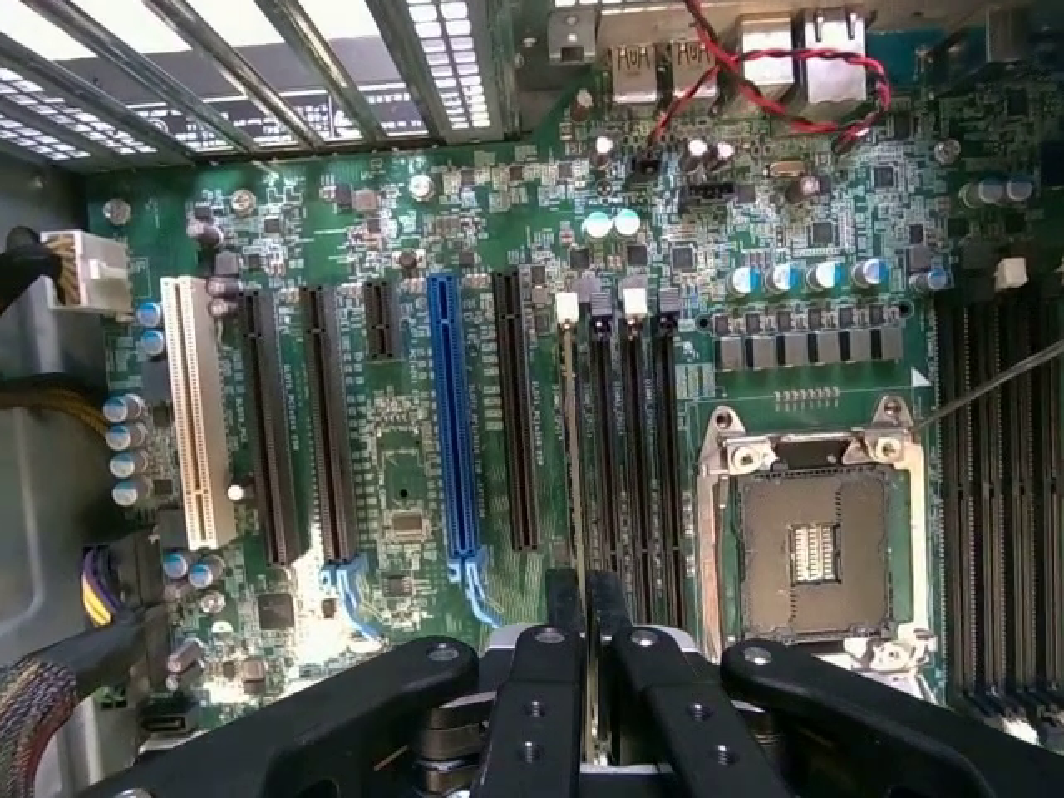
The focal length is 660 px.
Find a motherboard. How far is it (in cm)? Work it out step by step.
Pixel: (419, 381)
Opposite edges: (115, 396), (949, 366)
Size in pixels = √((949 - 115)² + (396 - 366)²) = 835 px
True size ≈ 27.6 cm
Distance = focal length · true size / size in pixels = 660 · 27.6 / 835 = 21.8 cm
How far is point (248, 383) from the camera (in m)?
0.213
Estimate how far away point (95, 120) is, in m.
0.175
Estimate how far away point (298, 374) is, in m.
0.218
